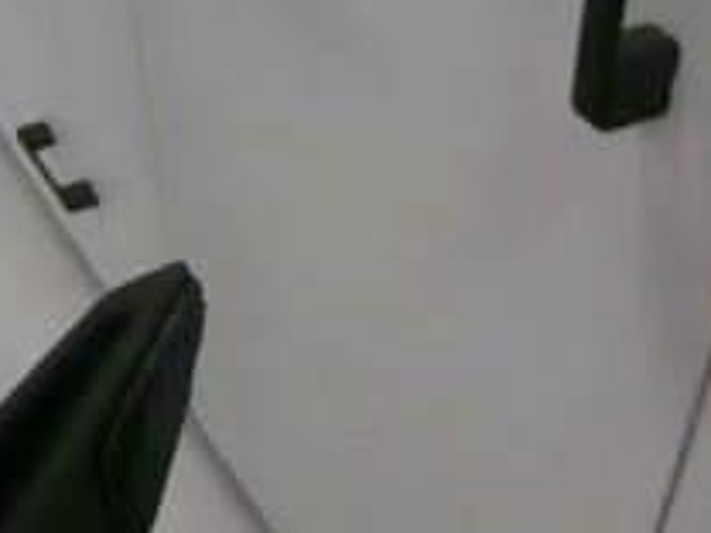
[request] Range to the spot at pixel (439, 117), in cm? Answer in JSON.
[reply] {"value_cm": 36.6}
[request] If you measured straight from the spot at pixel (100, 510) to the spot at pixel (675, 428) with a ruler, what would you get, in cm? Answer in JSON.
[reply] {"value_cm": 23.3}
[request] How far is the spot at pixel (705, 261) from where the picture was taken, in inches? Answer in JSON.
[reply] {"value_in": 10.4}
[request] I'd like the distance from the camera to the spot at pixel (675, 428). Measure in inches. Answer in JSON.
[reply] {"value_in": 11.9}
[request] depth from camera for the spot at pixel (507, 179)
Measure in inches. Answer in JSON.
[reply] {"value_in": 13.4}
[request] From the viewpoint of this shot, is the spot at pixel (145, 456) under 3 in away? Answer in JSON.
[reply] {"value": false}
